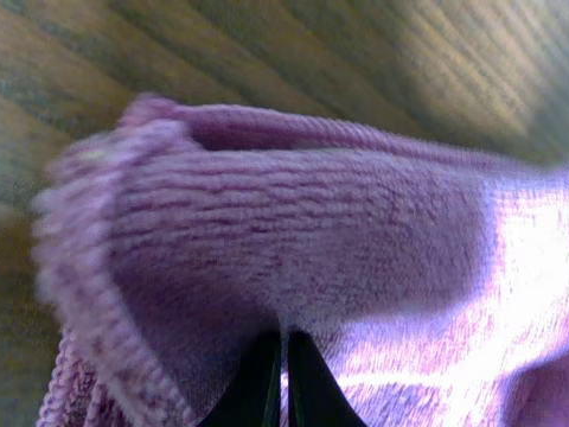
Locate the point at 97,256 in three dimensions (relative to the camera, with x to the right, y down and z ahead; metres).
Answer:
(-0.034, 0.008, 0.071)

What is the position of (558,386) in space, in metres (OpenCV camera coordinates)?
(0.119, 0.075, 0.165)

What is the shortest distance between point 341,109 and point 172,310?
0.062 meters

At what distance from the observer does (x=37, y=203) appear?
2.70 inches

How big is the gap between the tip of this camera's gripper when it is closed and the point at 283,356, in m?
0.005

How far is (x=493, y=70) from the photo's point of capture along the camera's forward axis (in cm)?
12.3

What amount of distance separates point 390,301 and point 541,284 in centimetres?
7.8

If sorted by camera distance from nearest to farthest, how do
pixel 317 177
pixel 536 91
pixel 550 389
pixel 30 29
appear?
pixel 30 29 < pixel 317 177 < pixel 536 91 < pixel 550 389

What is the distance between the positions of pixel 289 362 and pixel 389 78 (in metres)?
0.075

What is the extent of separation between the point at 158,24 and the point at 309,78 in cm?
3.5

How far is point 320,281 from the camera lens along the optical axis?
0.311 ft

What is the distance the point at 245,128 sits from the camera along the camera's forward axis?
0.082 metres

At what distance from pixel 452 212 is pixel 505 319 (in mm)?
56

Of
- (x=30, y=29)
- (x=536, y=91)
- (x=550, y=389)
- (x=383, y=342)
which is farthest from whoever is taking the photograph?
(x=550, y=389)

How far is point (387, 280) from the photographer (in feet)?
0.347

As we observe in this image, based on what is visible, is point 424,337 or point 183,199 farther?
point 424,337

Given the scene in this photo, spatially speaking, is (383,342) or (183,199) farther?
(383,342)

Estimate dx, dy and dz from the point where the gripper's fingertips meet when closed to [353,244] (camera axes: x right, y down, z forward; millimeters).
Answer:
(19, -26, 1)

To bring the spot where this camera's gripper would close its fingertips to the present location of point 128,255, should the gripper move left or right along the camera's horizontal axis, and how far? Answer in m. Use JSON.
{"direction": "left", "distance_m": 0.028}

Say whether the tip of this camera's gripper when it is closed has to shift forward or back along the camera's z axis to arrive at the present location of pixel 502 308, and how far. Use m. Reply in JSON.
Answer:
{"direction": "forward", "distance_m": 0.041}

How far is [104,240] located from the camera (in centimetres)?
7.1

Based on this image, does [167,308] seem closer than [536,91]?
Yes

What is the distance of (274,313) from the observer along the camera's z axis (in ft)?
0.302

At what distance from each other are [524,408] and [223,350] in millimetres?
149

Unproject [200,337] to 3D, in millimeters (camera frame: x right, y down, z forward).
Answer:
(-19, 27, 85)

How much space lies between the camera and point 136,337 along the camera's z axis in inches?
3.00

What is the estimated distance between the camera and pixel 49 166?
0.224 feet
